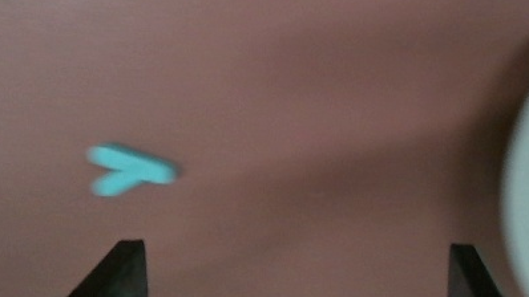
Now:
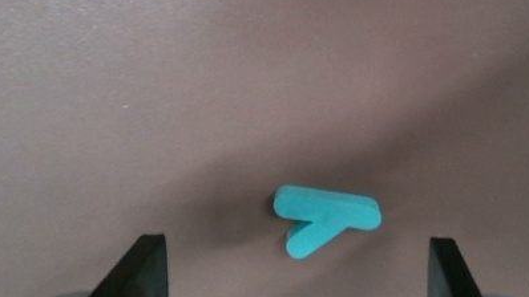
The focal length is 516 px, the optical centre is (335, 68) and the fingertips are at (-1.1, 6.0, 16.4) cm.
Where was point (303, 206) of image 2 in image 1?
[114, 158]
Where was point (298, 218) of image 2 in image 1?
[107, 165]
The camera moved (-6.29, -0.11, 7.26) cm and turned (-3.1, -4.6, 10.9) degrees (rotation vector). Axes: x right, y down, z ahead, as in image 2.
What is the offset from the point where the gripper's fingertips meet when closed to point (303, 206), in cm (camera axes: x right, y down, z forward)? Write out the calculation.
In image 1: (114, 158)
Lens distortion: small
Corrected for the turn = (114, 158) rotated by (3.1, 4.6, -10.9) degrees = (180, 162)
Shift in x = 180 − 303 = -123 px
Pixels from centre = 180 − 335 = -155 px
Depth = (focal length × move right − pixels from centre × move ahead) ÷ shift = (516 × (-6.29) − (-155) × 7.26) ÷ (-123) = (-3245.64 − (-1125.3)) ÷ (-123) = -2120.34 ÷ (-123) = 17.2 cm
Right of the camera = (x − centre x) × depth ÷ focal length = (303 − 335) × 17.2 ÷ 516 = -1.1 cm
Down from the camera = (y − centre y) × depth ÷ focal length = (206 − 68) × 17.2 ÷ 516 = 4.6 cm
From the fingertips = (right, down, depth) − fingertips = (-1.1, 4.6, 17.2) − (-1.1, 6.0, 16.4) = (0.0, -1.4, 0.8) cm
If I closed now, would that point be between the fingertips? maybe
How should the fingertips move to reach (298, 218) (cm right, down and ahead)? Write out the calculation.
In image 1: (107, 165)
Lens distortion: small
Corrected for the turn = (107, 165) rotated by (3.1, 4.6, -10.9) degrees = (175, 170)
Shift in x = 175 − 298 = -123 px
Pixels from centre = 175 − 335 = -160 px
Depth = (focal length × move right − pixels from centre × move ahead) ÷ shift = (516 × (-6.29) − (-160) × 7.26) ÷ (-123) = (-3245.64 − (-1161.6)) ÷ (-123) = -2084.04 ÷ (-123) = 16.9 cm
Right of the camera = (x − centre x) × depth ÷ focal length = (298 − 335) × 16.9 ÷ 516 = -1.2 cm
Down from the camera = (y − centre y) × depth ÷ focal length = (218 − 68) × 16.9 ÷ 516 = 4.9 cm
From the fingertips = (right, down, depth) − fingertips = (-1.2, 4.9, 16.9) − (-1.1, 6.0, 16.4) = (-0.1, -1.1, 0.5) cm
If I closed now, would that point be between the fingertips? maybe
